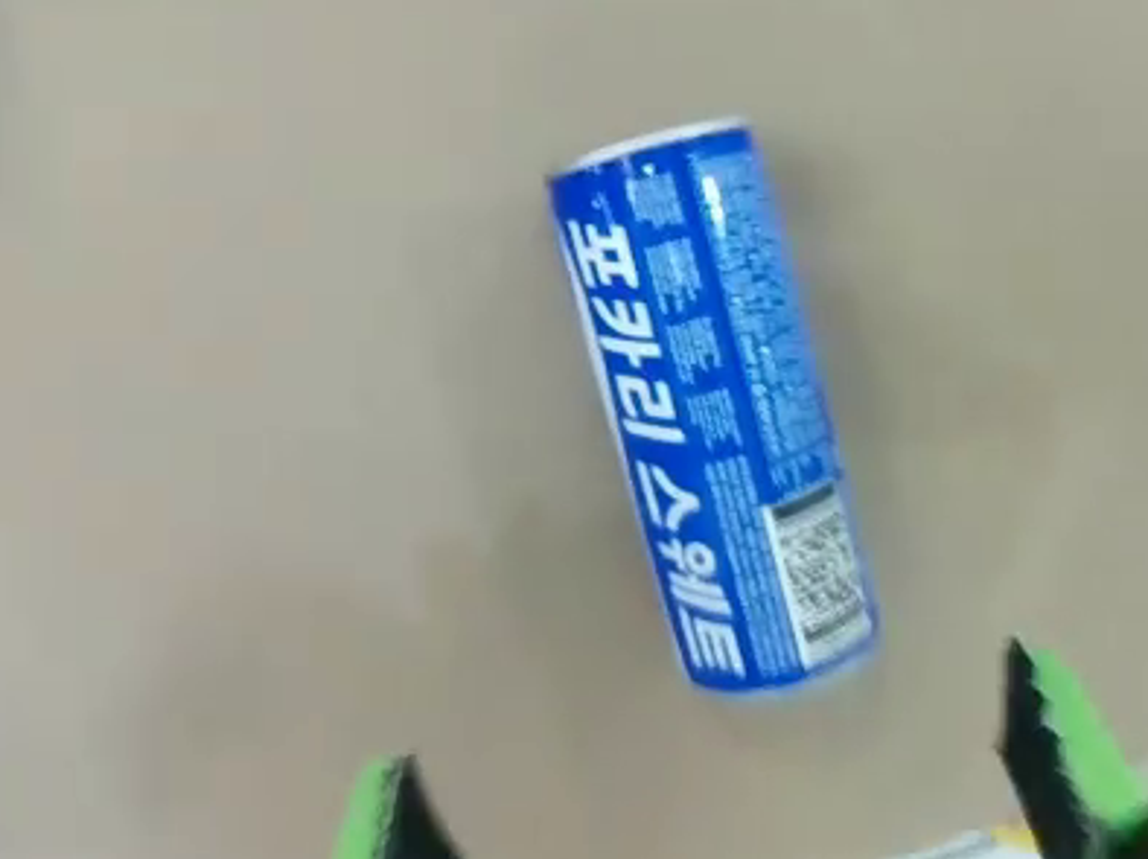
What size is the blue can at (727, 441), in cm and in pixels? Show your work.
Physical span ≈ 13.0 cm
Opposite edges: (644, 139), (795, 686)
Apparent span = √((795 - 644)² + (686 - 139)²) = 567 px
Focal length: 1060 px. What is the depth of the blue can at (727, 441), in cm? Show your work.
Depth = focal length · physical span / apparent span = 1060 · 13.0 / 567 = 24.3 cm
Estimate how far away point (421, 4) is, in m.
0.259
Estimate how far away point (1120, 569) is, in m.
0.300
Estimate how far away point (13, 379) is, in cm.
26.8
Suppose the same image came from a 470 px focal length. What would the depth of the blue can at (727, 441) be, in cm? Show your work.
Depth = focal length · physical span / apparent span = 470 · 13.0 / 567 = 10.8 cm
